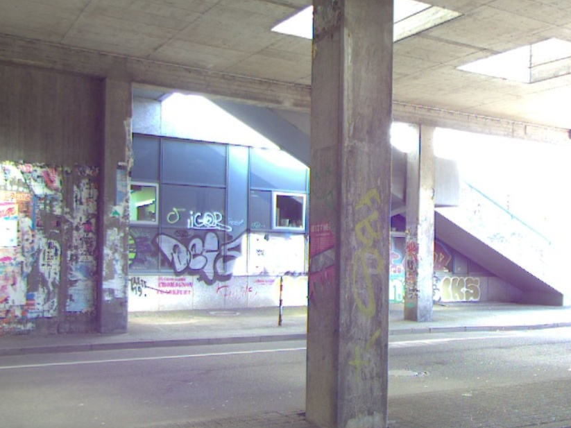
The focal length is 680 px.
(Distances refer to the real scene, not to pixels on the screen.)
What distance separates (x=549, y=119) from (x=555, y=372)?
38.3 ft

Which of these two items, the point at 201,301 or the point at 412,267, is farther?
the point at 201,301

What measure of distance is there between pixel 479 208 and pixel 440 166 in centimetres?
289

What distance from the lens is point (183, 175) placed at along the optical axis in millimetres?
17045

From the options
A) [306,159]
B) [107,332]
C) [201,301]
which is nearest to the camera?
[306,159]

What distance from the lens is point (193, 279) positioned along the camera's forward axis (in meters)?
17.1

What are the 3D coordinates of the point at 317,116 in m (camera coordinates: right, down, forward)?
(0.26, -0.73, 5.40)

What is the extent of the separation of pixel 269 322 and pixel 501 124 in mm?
7881

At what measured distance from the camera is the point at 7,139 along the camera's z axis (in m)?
12.1

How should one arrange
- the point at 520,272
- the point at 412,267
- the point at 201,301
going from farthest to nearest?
the point at 520,272
the point at 201,301
the point at 412,267

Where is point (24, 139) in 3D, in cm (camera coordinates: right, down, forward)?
(-445, -122, 1222)

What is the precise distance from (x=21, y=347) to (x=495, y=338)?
8.00m

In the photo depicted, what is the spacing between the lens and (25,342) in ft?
35.8

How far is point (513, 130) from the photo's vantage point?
17325mm

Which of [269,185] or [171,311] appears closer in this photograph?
[171,311]

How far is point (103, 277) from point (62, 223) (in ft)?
3.82

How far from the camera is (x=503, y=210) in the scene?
22.0 metres

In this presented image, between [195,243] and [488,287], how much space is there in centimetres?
991

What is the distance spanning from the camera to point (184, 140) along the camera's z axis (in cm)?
1715

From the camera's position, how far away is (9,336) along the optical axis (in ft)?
37.3

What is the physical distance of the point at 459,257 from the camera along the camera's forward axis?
68.5 feet

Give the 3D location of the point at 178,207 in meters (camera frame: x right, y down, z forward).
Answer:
(-2.58, -0.15, 17.00)
